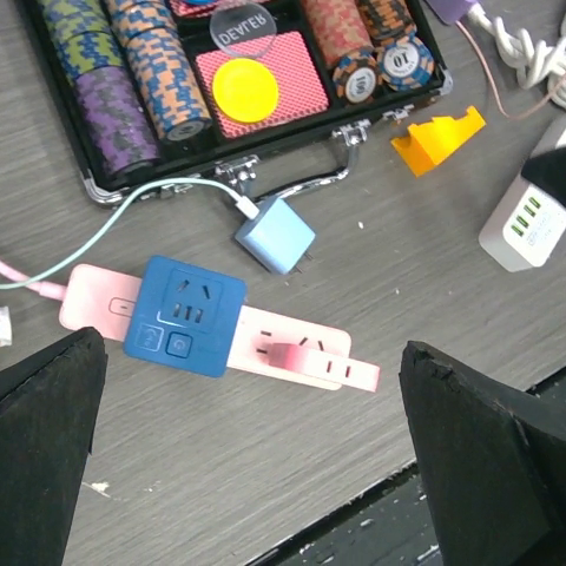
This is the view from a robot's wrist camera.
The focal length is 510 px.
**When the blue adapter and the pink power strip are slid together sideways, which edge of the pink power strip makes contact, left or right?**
left

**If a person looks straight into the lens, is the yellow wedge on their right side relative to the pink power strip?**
no

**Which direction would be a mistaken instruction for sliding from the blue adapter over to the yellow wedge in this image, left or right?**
left

